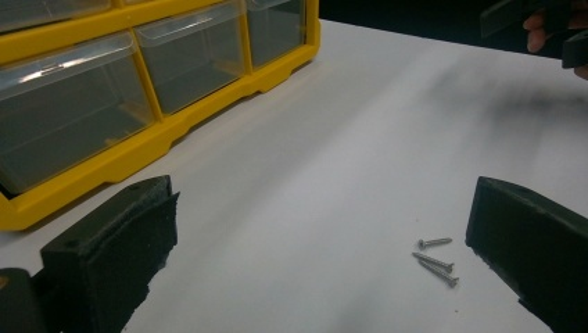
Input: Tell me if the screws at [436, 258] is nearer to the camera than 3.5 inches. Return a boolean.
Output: false
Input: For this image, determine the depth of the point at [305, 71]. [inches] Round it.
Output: 16 inches
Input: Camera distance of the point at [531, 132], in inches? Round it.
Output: 12 inches
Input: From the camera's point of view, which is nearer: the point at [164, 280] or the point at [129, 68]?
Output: the point at [164, 280]
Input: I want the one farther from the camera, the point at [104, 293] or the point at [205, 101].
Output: the point at [205, 101]
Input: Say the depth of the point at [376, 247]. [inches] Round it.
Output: 8 inches
